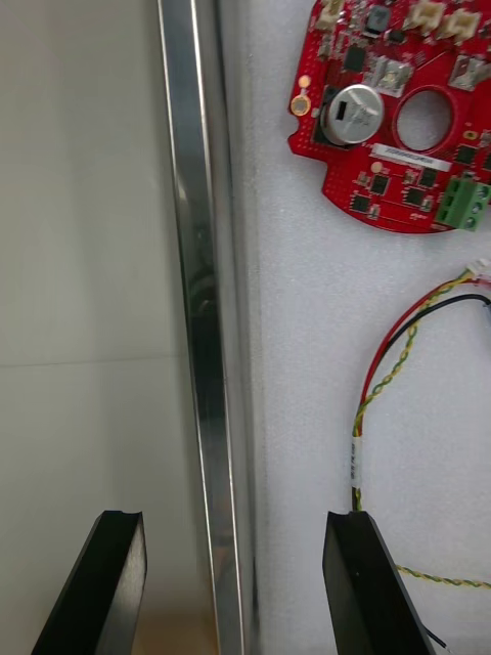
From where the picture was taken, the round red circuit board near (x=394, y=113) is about 13.1 cm away.
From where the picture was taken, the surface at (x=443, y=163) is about 13.7 cm away.
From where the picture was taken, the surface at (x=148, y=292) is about 15.7 cm away.
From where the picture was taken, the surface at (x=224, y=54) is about 13.4 cm away.
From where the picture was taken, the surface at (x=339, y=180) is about 14.0 cm away.
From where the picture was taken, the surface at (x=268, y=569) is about 18.5 cm away.
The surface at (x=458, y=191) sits 13.6 cm from the camera.
